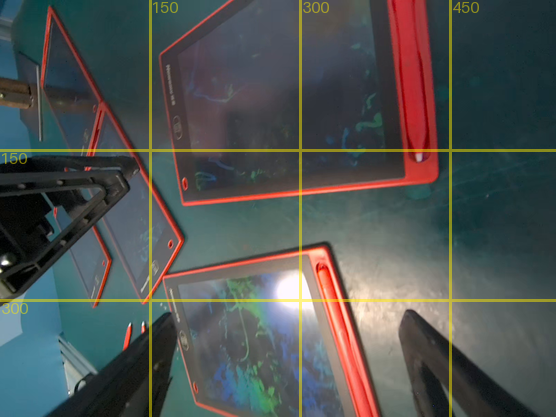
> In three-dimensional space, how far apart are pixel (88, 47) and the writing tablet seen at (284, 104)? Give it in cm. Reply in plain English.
Roughly 34.1 centimetres in a straight line.
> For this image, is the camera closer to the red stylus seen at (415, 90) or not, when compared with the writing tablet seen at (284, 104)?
Yes
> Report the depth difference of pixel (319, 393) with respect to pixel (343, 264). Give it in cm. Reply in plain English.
Roughly 2.7 centimetres farther from the camera.
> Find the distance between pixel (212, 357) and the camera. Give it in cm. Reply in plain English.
Looks like 25.9 centimetres.
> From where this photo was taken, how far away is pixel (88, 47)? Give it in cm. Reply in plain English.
It's about 32.1 centimetres away.
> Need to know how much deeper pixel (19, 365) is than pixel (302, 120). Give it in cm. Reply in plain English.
43.1 centimetres more distance.
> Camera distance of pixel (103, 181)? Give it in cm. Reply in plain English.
That's 15.8 centimetres.
